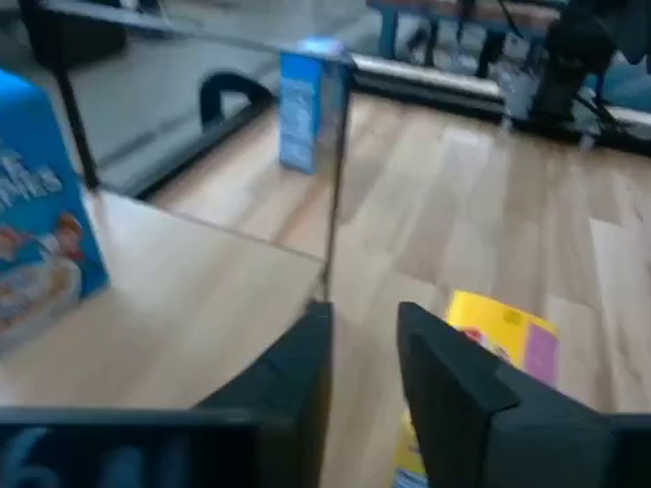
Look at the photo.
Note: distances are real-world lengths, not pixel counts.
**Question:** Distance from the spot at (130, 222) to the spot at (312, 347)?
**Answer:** 28.3 cm

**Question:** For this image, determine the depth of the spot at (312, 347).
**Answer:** 7.8 cm

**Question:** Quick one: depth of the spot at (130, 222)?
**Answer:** 32.2 cm

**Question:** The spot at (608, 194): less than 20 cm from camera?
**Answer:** no

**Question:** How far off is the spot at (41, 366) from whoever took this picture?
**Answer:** 22.4 cm

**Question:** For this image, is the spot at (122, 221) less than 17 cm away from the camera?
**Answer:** no

